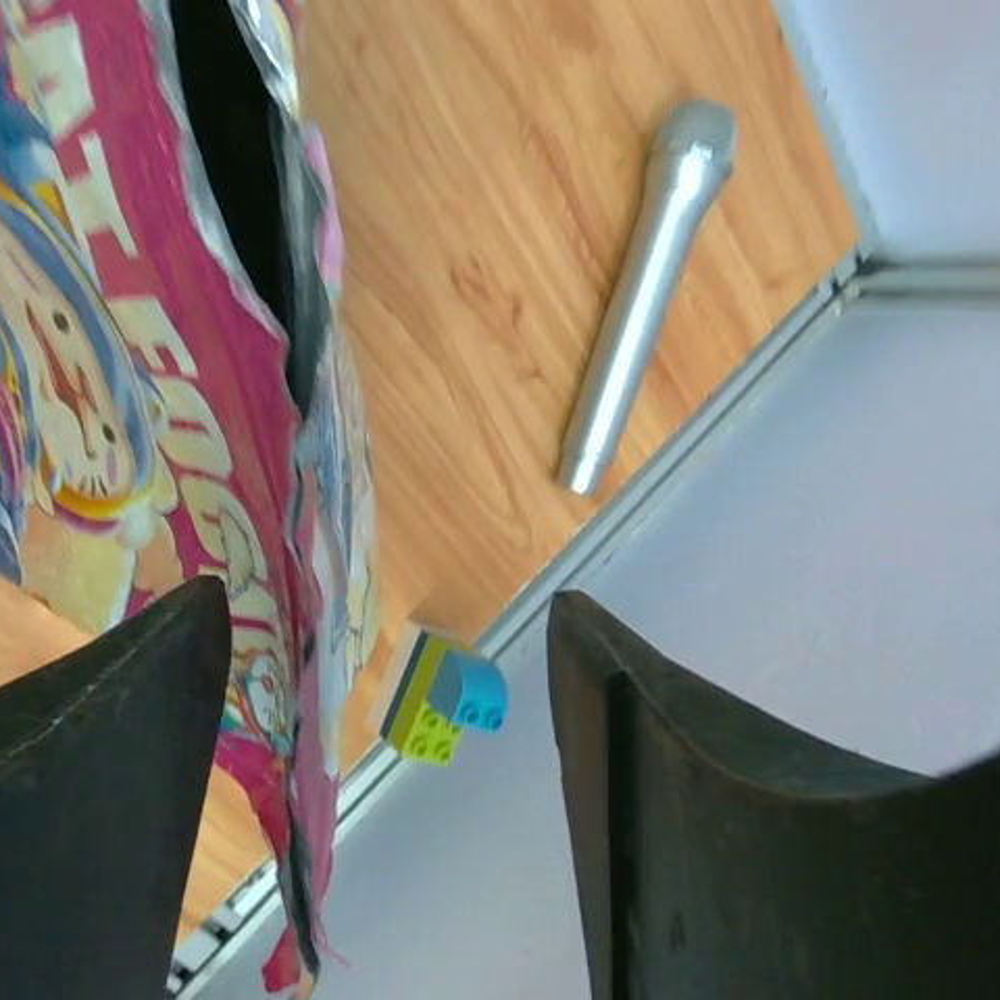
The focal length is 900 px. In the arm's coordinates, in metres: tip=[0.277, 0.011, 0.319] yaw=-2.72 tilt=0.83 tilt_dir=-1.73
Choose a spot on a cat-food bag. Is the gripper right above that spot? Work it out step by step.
Cat-food bag: at (101, 171)
Where the gripper would land: (75, 415)
Offset right in the image: about -0.034 m (measured parallel to the ground, though from here the point appears right of the landing spot)
Offset up in the image: about 0.071 m
Image right, in the arm's axes = (cos(yaw), sin(yaw)) = (cos(-2.72), sin(-2.72)) = (-0.912, -0.409)
Image up, in the arm's axes = (-sin(yaw), cos(yaw)) = (0.409, -0.912)
Move = offset right * image right + offset up * image up = -0.034 * (-0.912, -0.409) + 0.071 * (0.409, -0.912) = (0.060, -0.051) m
Goal = tip + move = (0.277, 0.011) + (0.060, -0.051) = (0.337, -0.040) m
Distance to move = sqrt(0.060^2 + (-0.051)^2) = 0.079 m
Lined up (within 0.02 m)? 0.079 >= 0.02, so no
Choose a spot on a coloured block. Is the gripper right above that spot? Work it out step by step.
Coloured block: at (469, 692)
Where the gripper would land: (75, 415)
Offset right in the image: about 0.167 m
Offset up in the image: about -0.146 m
Image right, in the arm's axes = (cos(yaw), sin(yaw)) = (cos(-2.72), sin(-2.72)) = (-0.912, -0.409)
Image up, in the arm's axes = (-sin(yaw), cos(yaw)) = (0.409, -0.912)
Move = offset right * image right + offset up * image up = 0.167 * (-0.912, -0.409) + (-0.146) * (0.409, -0.912) = (-0.212, 0.065) m
Goal = tip + move = (0.277, 0.011) + (-0.212, 0.065) = (0.065, 0.076) m
Distance to move = sqrt((-0.212)^2 + 0.065^2) = 0.222 m
Lined up (within 0.02 m)? 0.222 >= 0.02, so no
